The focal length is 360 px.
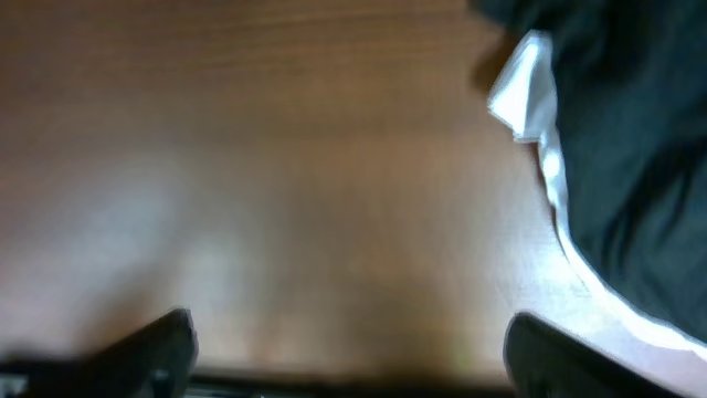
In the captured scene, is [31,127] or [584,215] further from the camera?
[31,127]

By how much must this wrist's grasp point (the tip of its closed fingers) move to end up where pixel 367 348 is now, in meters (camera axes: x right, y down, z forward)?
(0.017, 0.111, 0.250)

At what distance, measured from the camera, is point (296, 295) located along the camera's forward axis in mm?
335

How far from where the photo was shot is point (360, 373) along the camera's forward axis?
0.36m

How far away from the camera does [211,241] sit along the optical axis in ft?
1.08

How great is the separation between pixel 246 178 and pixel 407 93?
0.14m

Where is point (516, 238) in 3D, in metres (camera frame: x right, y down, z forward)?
(0.127, 0.031, 0.273)

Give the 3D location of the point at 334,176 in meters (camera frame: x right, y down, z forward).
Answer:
(-0.013, -0.017, 0.281)

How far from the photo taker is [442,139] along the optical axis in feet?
0.83

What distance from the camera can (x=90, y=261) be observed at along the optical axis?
14.57 inches

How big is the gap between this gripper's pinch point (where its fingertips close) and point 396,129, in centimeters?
18.6

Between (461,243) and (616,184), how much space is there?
0.360 ft

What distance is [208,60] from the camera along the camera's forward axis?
0.872 feet

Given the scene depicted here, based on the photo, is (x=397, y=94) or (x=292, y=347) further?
(x=292, y=347)

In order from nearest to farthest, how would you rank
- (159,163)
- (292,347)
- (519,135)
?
(519,135) < (159,163) < (292,347)

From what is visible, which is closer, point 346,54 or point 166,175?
point 346,54

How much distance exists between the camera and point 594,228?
242 mm

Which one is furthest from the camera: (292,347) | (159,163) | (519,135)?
(292,347)

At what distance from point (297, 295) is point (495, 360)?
19.0 centimetres

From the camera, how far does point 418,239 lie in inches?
11.36

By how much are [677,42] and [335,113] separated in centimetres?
19.9

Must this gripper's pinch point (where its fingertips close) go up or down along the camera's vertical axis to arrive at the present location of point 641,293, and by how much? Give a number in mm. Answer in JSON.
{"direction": "down", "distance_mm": 31}

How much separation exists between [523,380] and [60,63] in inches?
14.86

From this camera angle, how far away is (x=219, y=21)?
254mm

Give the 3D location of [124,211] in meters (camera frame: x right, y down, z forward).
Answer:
(-0.213, 0.013, 0.336)

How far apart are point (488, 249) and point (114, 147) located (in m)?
0.33

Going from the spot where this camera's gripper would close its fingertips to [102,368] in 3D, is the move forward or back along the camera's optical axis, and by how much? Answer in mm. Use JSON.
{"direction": "back", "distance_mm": 33}
